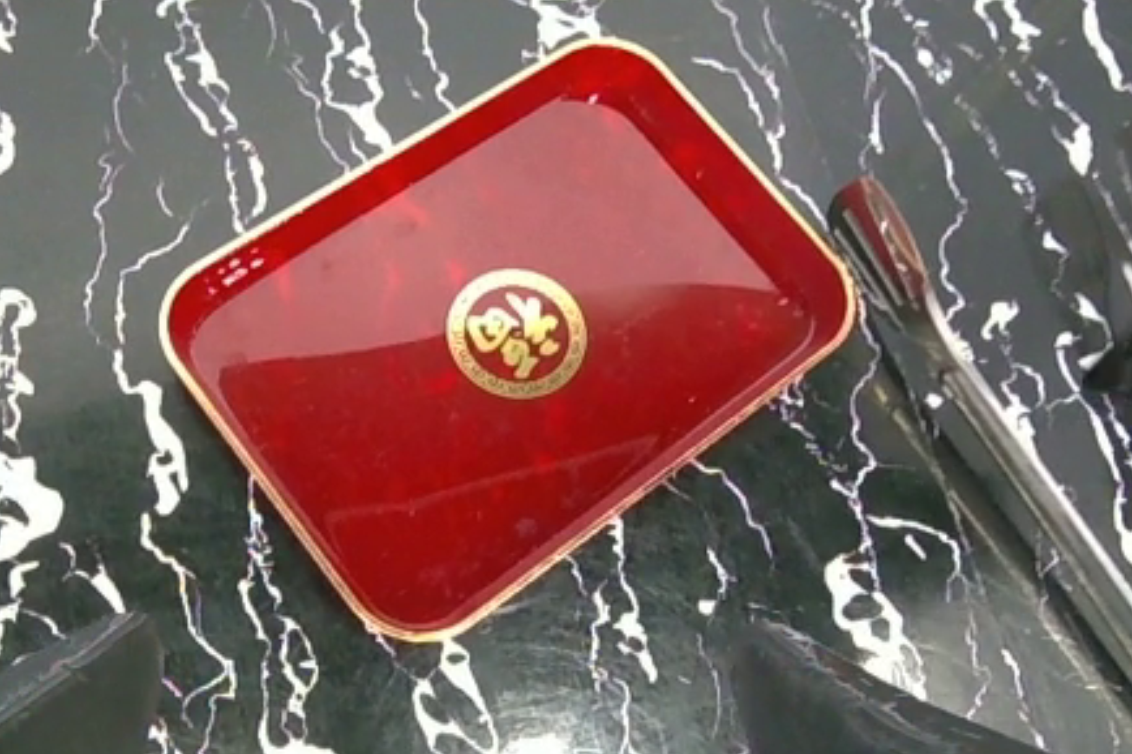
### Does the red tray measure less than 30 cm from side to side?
yes

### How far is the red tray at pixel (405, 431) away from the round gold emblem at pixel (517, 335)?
around 6.1 cm

